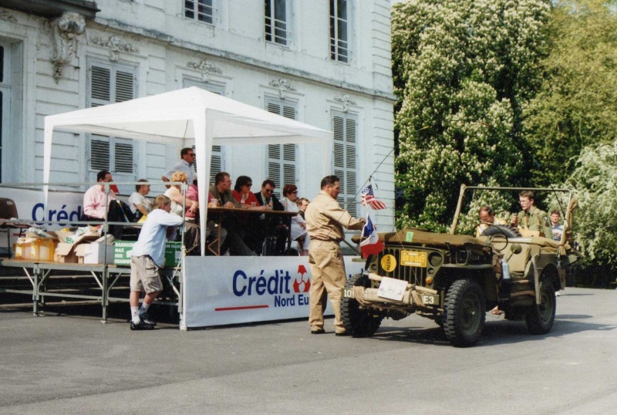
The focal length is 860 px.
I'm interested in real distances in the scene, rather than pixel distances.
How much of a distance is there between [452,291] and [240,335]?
2.84m

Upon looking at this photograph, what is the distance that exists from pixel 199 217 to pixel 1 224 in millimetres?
3432

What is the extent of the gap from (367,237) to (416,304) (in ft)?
3.52

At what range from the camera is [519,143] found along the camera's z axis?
35344 mm

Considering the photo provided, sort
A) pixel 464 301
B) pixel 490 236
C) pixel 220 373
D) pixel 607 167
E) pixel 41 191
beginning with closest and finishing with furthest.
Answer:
pixel 220 373
pixel 464 301
pixel 490 236
pixel 41 191
pixel 607 167

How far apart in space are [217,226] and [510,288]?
446cm

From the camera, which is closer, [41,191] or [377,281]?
[377,281]

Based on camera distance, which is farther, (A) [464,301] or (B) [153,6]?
(B) [153,6]

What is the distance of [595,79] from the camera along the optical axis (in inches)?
1217

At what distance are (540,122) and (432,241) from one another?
23.9 meters

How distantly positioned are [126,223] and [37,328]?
1804mm

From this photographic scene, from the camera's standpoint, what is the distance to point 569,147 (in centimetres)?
3331

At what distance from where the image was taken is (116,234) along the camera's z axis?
13.3 metres

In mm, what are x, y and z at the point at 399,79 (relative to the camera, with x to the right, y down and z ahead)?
(3943, -5588, 37594)

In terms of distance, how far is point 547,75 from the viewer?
117 feet

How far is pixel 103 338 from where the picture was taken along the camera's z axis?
10.4m

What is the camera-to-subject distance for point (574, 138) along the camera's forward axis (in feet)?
106

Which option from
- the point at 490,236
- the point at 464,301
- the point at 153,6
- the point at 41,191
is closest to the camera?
the point at 464,301

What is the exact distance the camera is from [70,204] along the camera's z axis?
15.1m

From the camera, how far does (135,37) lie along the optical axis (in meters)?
18.8

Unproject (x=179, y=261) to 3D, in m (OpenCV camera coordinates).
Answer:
(-1.75, 0.74, 11.73)

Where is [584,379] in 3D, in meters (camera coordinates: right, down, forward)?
(2.51, 1.56, 7.87)

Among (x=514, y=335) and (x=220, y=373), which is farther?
(x=514, y=335)
